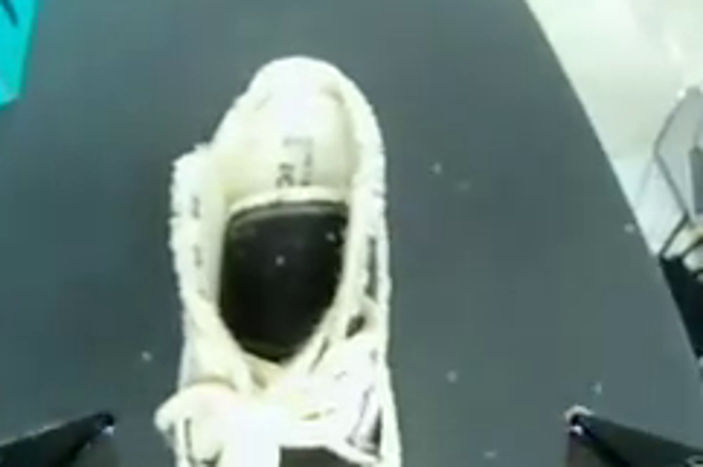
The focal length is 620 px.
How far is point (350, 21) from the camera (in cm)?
41.2
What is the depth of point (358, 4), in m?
0.422
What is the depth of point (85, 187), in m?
0.347
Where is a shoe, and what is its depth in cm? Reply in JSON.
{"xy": [280, 427], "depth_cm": 21.1}
